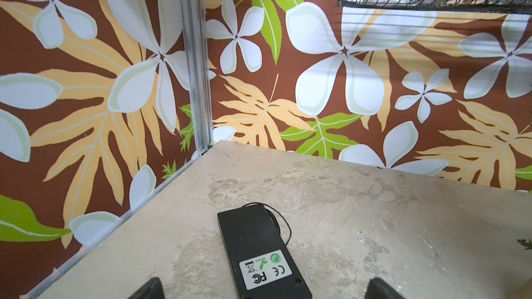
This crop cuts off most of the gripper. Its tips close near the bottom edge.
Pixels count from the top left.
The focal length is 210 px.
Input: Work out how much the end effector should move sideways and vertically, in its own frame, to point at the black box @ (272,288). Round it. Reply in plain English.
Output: In the end effector's frame, pointing the fingers straight at the black box @ (272,288) calls for a shift of 1 centimeter to the right and 10 centimeters down.
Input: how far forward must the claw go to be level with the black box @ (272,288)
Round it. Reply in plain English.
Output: The along-axis distance from the fingertips to the black box works out to 7 centimeters.
